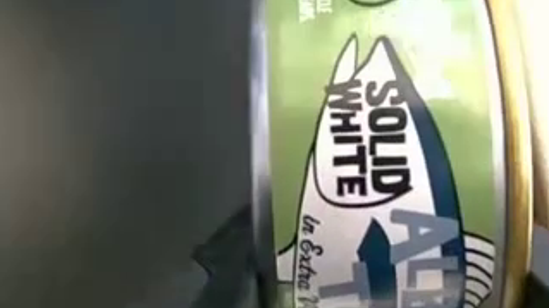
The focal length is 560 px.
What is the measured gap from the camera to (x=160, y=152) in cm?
20.9

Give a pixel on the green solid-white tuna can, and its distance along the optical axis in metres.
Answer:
[389, 150], 0.070 metres

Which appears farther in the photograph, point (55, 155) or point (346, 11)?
point (55, 155)

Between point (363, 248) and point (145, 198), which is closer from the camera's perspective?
point (363, 248)

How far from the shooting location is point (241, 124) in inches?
8.81

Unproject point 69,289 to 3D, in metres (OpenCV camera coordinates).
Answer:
(-0.066, 0.044, 0.192)

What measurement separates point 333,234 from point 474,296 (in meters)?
0.02

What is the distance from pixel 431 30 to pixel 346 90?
0.01 m

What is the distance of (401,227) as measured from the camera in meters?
0.07

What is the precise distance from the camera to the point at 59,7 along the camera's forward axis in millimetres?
200

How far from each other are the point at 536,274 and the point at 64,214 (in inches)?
6.28

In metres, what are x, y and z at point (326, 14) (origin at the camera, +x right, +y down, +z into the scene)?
(0.007, -0.019, 0.075)

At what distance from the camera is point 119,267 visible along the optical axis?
19.9cm

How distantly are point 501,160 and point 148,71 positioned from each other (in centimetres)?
16.3

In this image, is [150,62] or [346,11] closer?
[346,11]

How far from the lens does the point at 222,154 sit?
8.61 inches

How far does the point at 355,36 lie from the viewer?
0.240 ft

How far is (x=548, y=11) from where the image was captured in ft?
0.81
